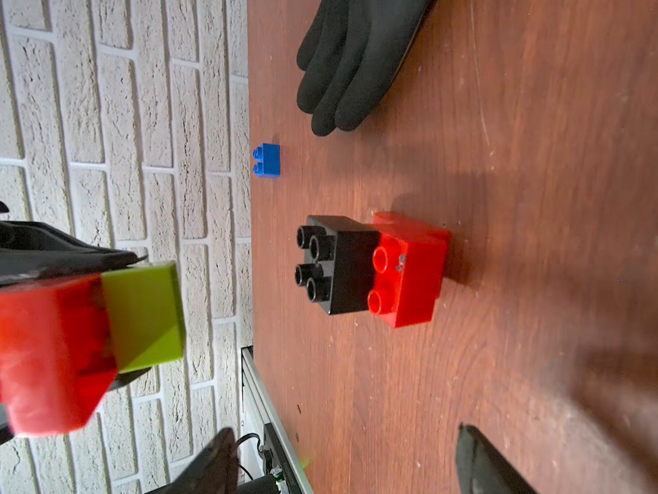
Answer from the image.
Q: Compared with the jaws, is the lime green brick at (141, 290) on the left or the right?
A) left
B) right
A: A)
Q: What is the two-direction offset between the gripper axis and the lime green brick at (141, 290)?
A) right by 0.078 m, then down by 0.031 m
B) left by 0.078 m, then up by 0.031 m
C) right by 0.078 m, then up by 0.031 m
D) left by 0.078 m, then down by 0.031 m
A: B)
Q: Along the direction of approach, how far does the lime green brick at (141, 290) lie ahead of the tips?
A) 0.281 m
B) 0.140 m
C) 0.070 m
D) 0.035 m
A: D)
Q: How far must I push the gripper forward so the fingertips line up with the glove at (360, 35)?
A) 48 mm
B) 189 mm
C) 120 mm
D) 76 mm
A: C)
